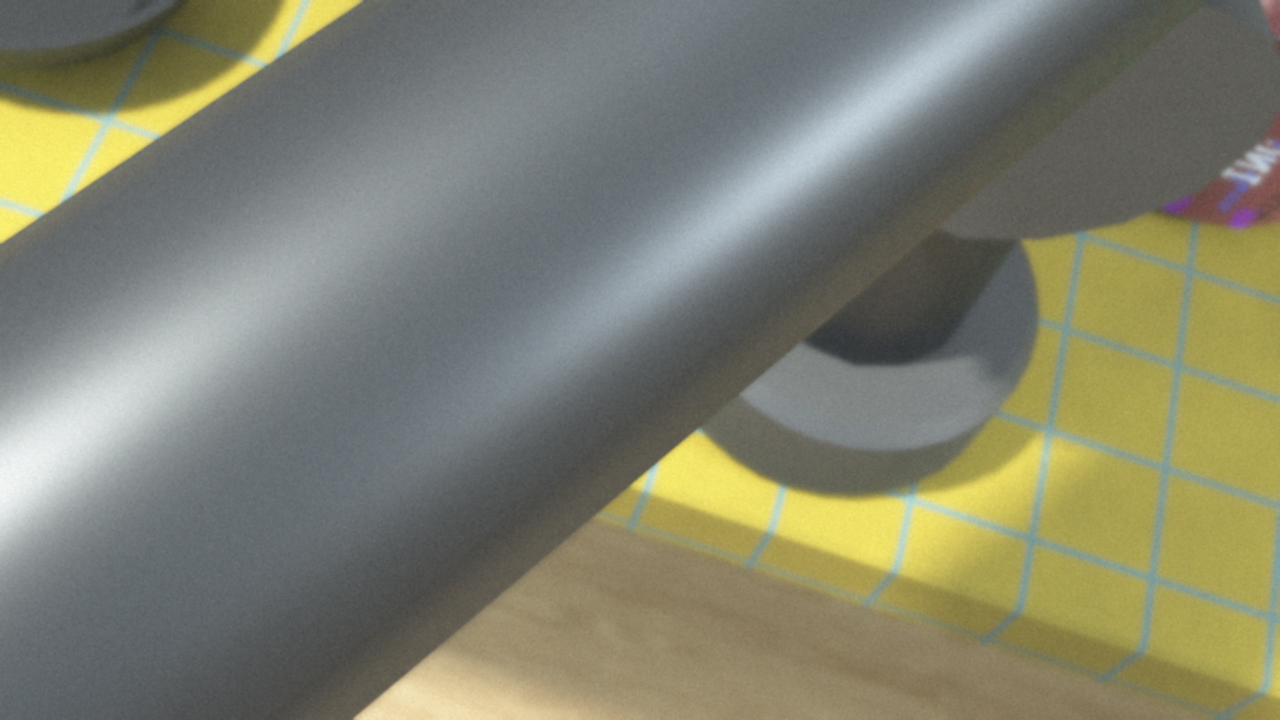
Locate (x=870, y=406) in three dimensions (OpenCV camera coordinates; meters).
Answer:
(0.053, 0.011, 0.383)

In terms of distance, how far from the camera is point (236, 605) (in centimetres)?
13.1

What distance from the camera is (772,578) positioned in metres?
1.071

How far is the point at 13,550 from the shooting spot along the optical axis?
0.124m

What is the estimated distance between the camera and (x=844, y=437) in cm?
38.1

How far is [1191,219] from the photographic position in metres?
0.460

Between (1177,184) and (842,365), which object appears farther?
(842,365)

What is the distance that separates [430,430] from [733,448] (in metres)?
0.269

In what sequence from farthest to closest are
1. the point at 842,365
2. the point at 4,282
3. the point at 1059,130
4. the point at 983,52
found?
1. the point at 842,365
2. the point at 1059,130
3. the point at 983,52
4. the point at 4,282

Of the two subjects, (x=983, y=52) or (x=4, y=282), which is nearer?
(x=4, y=282)

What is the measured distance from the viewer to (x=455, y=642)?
1.015 m

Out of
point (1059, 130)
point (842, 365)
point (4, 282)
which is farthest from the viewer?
point (842, 365)

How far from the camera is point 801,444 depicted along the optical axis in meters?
0.385

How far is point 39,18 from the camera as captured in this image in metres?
0.430

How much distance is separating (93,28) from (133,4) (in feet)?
0.042

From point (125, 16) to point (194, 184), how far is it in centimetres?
31.9

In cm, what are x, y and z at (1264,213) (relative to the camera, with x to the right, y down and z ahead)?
(17.2, -4.0, 45.7)

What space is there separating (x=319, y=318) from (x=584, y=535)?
0.936m

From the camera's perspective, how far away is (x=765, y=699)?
103.2 cm

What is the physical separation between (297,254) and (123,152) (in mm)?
306

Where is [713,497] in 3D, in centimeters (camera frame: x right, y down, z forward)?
(1.8, 3.4, 40.4)
